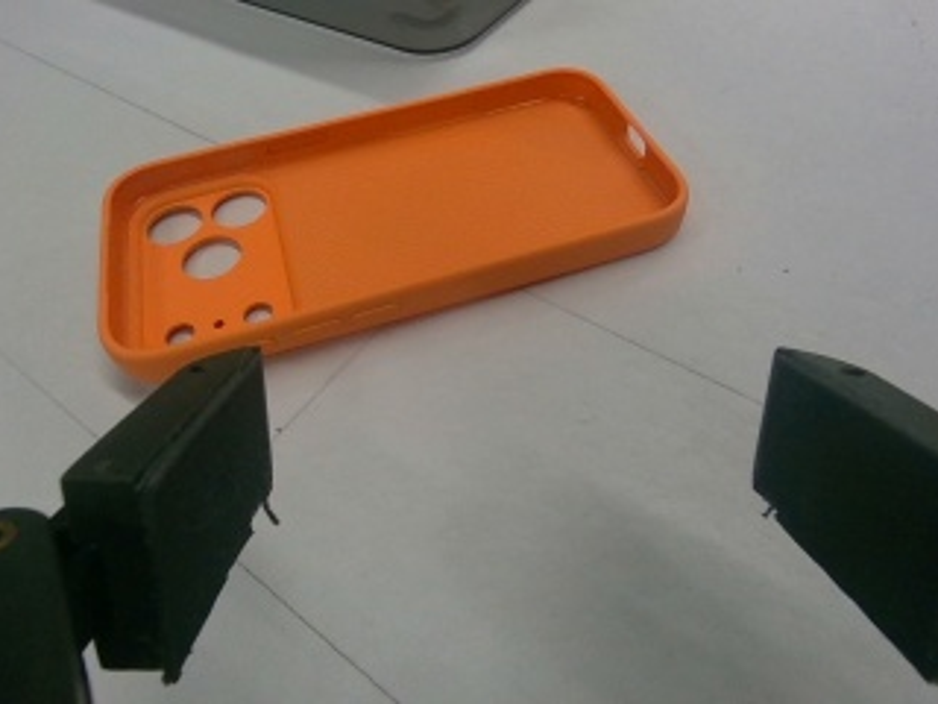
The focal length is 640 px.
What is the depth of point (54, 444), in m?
0.151
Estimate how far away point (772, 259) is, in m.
0.165
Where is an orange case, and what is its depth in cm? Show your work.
Pixel: (435, 200)
Edge pixels: (100, 283), (660, 152)
Span in the image = sqrt((660 - 100)^2 + (283 - 152)^2) = 575 px
Actual span: about 15.7 cm
Distance = focal length * actual span / span in the image = 640 * 15.7 / 575 = 17.5 cm
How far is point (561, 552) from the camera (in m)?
0.126
